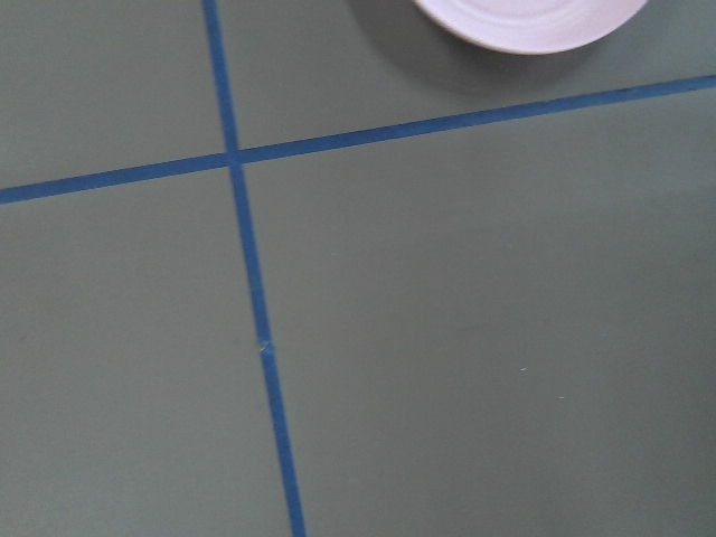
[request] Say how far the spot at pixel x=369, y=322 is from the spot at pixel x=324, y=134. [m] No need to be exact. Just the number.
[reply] 0.14
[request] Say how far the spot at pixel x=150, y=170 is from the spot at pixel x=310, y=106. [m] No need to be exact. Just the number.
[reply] 0.12
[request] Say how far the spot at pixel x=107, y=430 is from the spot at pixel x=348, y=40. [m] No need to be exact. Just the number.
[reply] 0.32
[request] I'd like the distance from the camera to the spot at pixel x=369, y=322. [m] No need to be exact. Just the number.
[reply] 0.38
